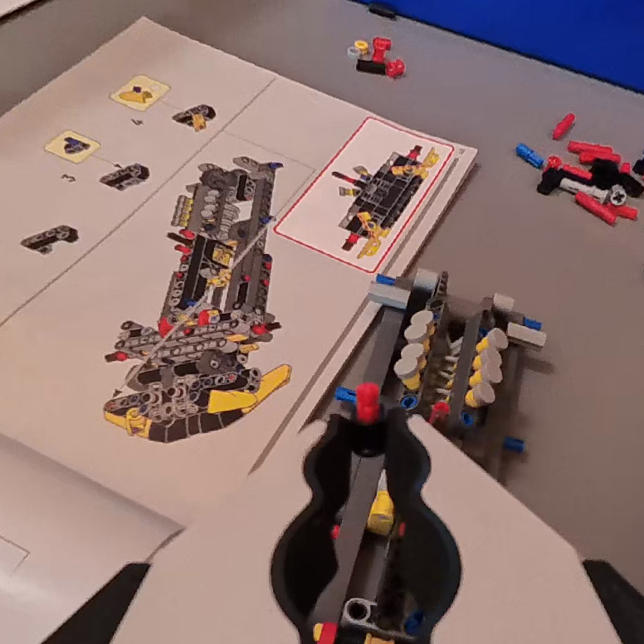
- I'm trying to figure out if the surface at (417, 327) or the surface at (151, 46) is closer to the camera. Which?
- the surface at (417, 327)
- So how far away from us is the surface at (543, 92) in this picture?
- 16.9 inches
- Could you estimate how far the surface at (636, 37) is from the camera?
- 16.7 inches
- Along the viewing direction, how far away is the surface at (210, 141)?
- 13.9 inches
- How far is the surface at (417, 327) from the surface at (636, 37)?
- 11.3 inches
